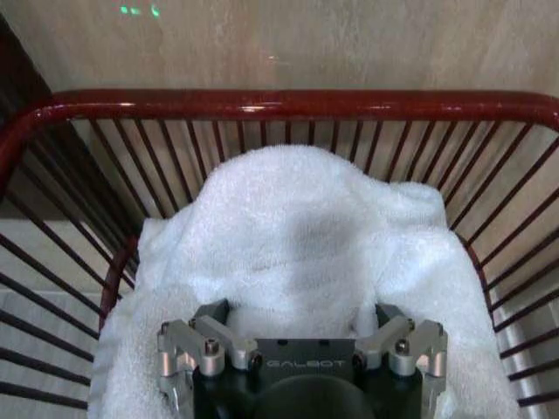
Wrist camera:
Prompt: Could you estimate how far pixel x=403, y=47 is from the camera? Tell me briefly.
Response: Close to 19.5 cm.

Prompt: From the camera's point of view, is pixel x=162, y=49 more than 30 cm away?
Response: no

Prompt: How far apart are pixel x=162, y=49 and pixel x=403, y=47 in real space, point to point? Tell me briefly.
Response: approx 16.7 cm

